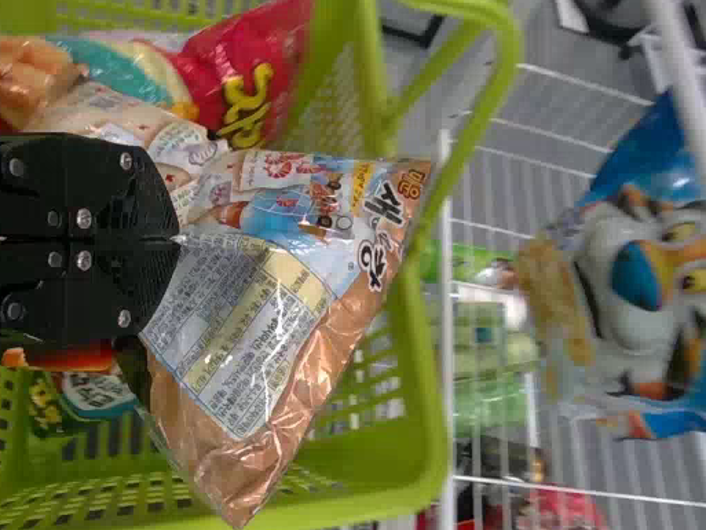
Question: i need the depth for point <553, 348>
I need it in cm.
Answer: About 46.0 centimetres from the camera.

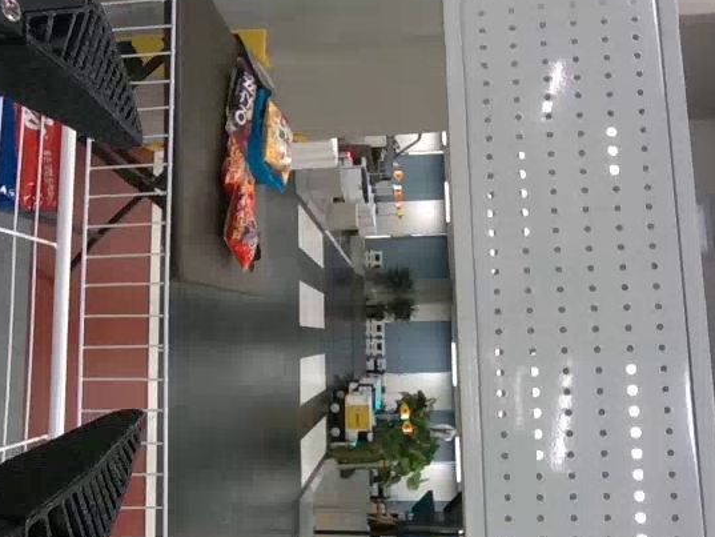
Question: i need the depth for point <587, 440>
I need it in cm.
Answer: About 39.9 centimetres from the camera.

